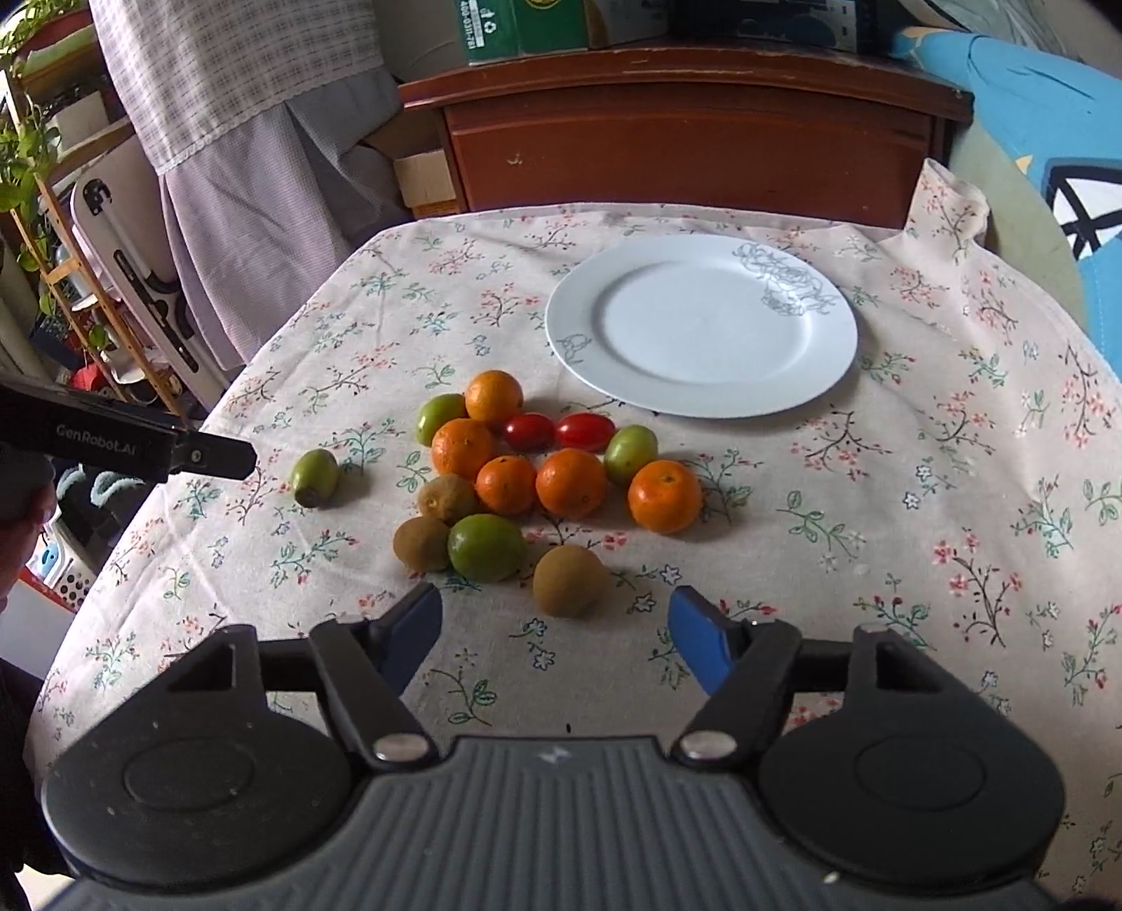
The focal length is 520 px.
Q: Compare the depth of the green fruit at <484, 545> and the white plate at <675, 324>; which is closer to the camera?
1) the green fruit
2) the white plate
A: 1) the green fruit
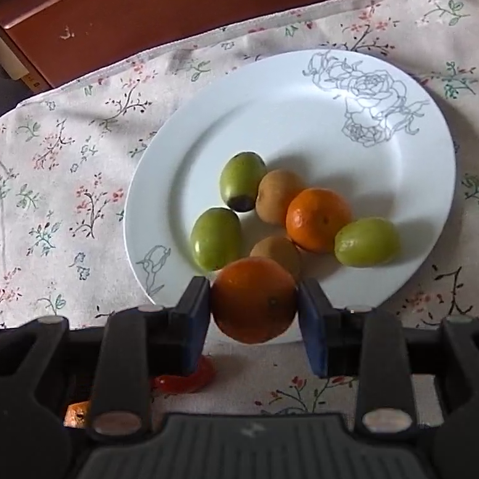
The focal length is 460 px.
Q: Compare the depth of the white plate at <341, 118> and the green fruit at <365, 243>; which is closer to the camera?
1) the green fruit
2) the white plate
A: 1) the green fruit
